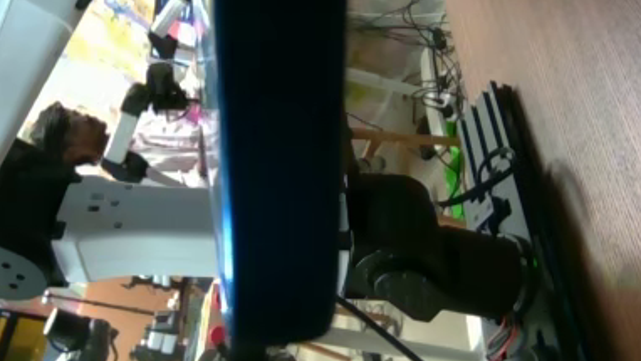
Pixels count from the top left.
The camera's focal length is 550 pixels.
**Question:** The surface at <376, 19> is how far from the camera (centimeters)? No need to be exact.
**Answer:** about 263 centimeters

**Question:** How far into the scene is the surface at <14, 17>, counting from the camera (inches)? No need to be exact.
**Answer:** about 9 inches

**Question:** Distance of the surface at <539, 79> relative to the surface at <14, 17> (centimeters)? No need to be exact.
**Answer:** about 43 centimeters

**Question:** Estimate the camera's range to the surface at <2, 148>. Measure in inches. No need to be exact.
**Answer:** about 11 inches

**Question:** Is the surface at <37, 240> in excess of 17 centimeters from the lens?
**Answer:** yes

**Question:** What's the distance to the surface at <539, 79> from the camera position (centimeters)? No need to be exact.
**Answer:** about 50 centimeters

